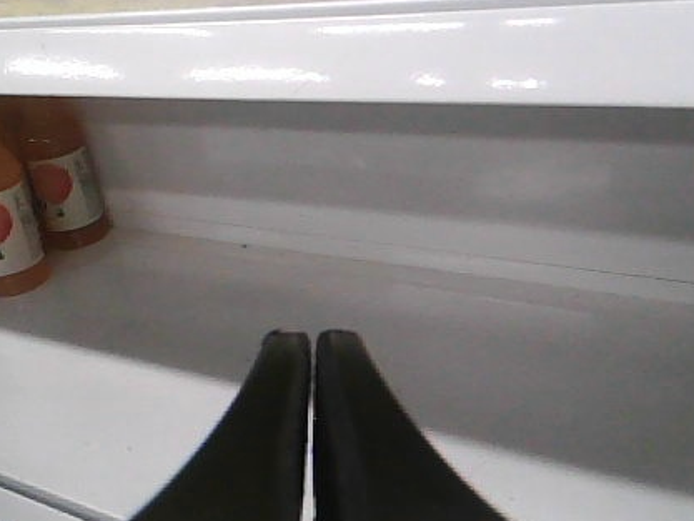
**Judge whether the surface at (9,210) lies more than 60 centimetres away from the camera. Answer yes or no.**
yes

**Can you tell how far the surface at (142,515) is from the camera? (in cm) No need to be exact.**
roughly 7 centimetres

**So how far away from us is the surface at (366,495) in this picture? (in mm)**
roughly 77 millimetres

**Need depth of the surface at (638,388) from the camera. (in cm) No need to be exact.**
roughly 56 centimetres

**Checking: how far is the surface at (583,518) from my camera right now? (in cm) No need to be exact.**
roughly 46 centimetres

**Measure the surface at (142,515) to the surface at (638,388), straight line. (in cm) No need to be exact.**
roughly 53 centimetres

